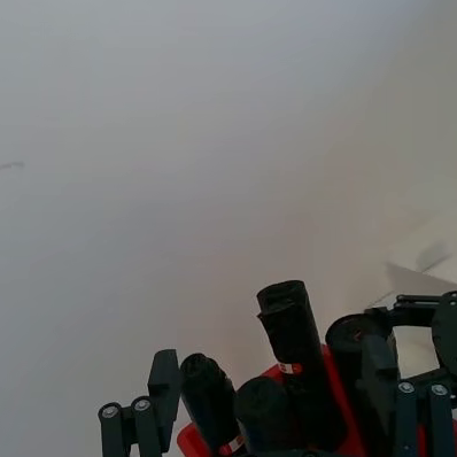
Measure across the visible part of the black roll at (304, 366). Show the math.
True size: about 3.9 cm
Endpoints: (282, 373), (323, 361)
Apparent size = sqrt((323 - 282)^2 + (373 - 361)^2) = 43 px
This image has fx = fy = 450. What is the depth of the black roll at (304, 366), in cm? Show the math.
Depth = focal length * true size / apparent size = 450 * 3.9 / 43 = 40.8 cm
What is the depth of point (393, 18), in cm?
60.3
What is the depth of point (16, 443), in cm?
44.9
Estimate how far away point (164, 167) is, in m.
0.492
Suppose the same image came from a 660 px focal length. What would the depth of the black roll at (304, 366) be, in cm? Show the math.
Depth = focal length * true size / apparent size = 660 * 3.9 / 43 = 59.9 cm
